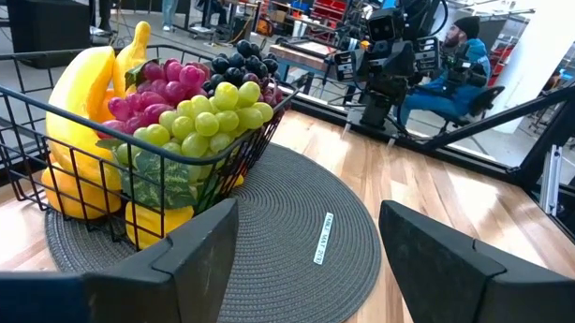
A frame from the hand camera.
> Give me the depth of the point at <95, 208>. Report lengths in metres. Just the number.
0.259
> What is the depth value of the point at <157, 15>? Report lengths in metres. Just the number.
4.516
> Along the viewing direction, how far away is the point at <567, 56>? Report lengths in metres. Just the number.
3.487
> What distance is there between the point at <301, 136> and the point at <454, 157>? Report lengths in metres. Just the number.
0.378
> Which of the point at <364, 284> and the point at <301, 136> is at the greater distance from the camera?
point at <301, 136>
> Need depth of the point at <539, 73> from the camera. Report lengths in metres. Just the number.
3.546
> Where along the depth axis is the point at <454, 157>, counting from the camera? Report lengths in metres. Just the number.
0.705
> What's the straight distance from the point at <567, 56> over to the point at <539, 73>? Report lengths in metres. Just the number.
0.320
